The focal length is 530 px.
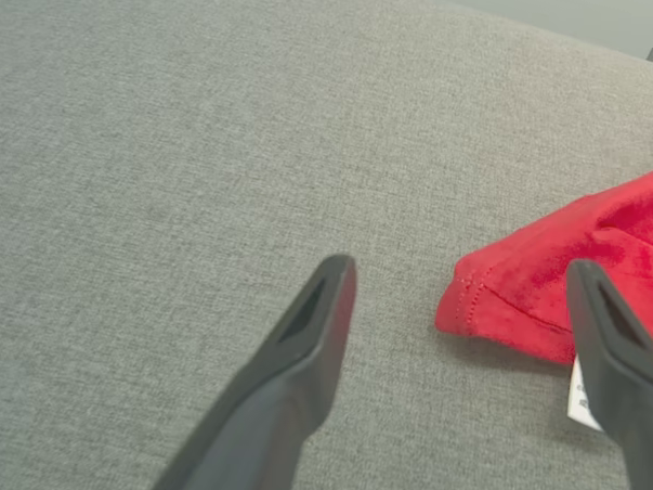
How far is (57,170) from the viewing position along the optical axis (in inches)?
9.48

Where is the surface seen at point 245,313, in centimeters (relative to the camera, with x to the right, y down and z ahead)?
(-2.8, 2.5, 20.0)

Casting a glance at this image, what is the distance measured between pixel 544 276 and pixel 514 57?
0.23 m

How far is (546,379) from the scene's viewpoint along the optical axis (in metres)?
0.18

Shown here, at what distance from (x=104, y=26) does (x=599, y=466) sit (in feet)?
1.10

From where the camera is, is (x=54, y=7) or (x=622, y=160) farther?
(x=54, y=7)

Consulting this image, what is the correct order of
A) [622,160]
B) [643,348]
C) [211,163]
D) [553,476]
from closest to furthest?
[643,348] < [553,476] < [211,163] < [622,160]

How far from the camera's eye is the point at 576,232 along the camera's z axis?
18.6 cm

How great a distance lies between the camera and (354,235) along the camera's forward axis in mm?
224

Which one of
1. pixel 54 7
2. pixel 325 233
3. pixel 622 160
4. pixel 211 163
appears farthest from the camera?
pixel 54 7

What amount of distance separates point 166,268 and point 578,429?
16.2 cm

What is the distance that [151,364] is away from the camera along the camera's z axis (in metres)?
0.19

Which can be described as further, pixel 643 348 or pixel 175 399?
pixel 175 399

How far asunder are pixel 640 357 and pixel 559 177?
20.9 cm

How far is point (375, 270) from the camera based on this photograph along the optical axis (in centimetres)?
21.3

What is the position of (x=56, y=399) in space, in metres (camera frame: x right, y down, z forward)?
(-0.082, 0.048, 0.182)

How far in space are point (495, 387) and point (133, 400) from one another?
120 mm

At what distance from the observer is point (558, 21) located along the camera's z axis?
72.5 centimetres

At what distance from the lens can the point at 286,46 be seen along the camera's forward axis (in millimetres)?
325

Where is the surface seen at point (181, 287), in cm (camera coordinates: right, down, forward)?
(-5.1, 1.6, 20.6)

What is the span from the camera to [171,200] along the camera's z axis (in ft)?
0.76

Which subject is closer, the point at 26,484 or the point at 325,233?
the point at 26,484

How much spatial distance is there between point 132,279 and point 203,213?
3.8 cm
